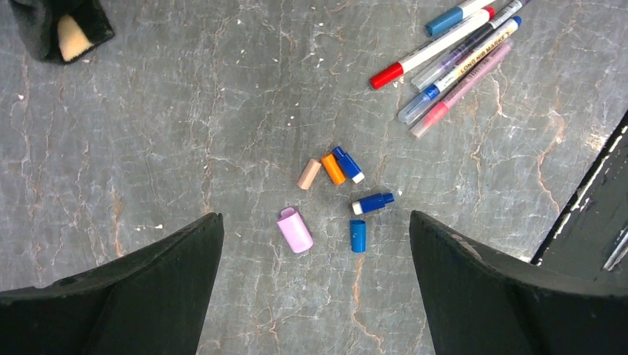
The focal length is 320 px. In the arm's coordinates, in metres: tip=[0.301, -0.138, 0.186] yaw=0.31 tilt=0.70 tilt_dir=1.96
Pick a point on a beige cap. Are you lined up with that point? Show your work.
Beige cap: at (312, 168)
Spot straight below the gripper: (328, 166)
Gap right in the image ≈ -0.015 m
Gap up in the image ≈ -0.001 m
Image right, in the arm's axes = (cos(yaw), sin(yaw)) = (cos(0.31), sin(0.31)) = (0.952, 0.305)
Image up, in the arm's axes = (-sin(yaw), cos(yaw)) = (-0.305, 0.952)
Move = gap right × image right + gap up × image up = -0.015 × (0.952, 0.305) + (-0.001) × (-0.305, 0.952) = (-0.014, -0.006) m
Goal = tip + move = (0.301, -0.138) + (-0.014, -0.006) = (0.287, -0.144) m
Length of the move = √((-0.014)² + (-0.006)²) = 0.015 m
Lined up (within 0.02 m)? 0.015 < 0.02, so yes
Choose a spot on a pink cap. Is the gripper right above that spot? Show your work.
Pink cap: at (291, 225)
Spot straight below the gripper: (328, 166)
Gap right in the image ≈ -0.036 m
Gap up in the image ≈ -0.058 m
Image right, in the arm's axes = (cos(yaw), sin(yaw)) = (cos(0.31), sin(0.31)) = (0.952, 0.305)
Image up, in the arm's axes = (-sin(yaw), cos(yaw)) = (-0.305, 0.952)
Move = gap right × image right + gap up × image up = -0.036 × (0.952, 0.305) + (-0.058) × (-0.305, 0.952) = (-0.017, -0.066) m
Goal = tip + move = (0.301, -0.138) + (-0.017, -0.066) = (0.284, -0.204) m
Length of the move = √((-0.017)² + (-0.066)²) = 0.068 m
Lined up (within 0.02 m)? 0.068 ≥ 0.02, so no
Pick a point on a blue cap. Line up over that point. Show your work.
Blue cap: at (356, 223)
Spot straight below the gripper: (328, 166)
Gap right in the image ≈ 0.029 m
Gap up in the image ≈ -0.058 m
Image right, in the arm's axes = (cos(yaw), sin(yaw)) = (cos(0.31), sin(0.31)) = (0.952, 0.305)
Image up, in the arm's axes = (-sin(yaw), cos(yaw)) = (-0.305, 0.952)
Move = gap right × image right + gap up × image up = 0.029 × (0.952, 0.305) + (-0.058) × (-0.305, 0.952) = (0.045, -0.046) m
Goal = tip + move = (0.301, -0.138) + (0.045, -0.046) = (0.346, -0.184) m
Length of the move = √(0.045² + (-0.046)²) = 0.064 m
Lined up to begin with (within 0.02 m)? 0.064 ≥ 0.02, so no
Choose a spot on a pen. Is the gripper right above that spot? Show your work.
Pen: at (495, 57)
Spot straight below the gripper: (328, 166)
Gap right in the image ≈ 0.152 m
Gap up in the image ≈ 0.100 m
Image right, in the arm's axes = (cos(yaw), sin(yaw)) = (cos(0.31), sin(0.31)) = (0.952, 0.305)
Image up, in the arm's axes = (-sin(yaw), cos(yaw)) = (-0.305, 0.952)
Move = gap right × image right + gap up × image up = 0.152 × (0.952, 0.305) + 0.100 × (-0.305, 0.952) = (0.114, 0.142) m
Goal = tip + move = (0.301, -0.138) + (0.114, 0.142) = (0.415, 0.004) m
Length of the move = √(0.114² + 0.142²) = 0.182 m
Lined up (within 0.02 m)? 0.182 ≥ 0.02, so no
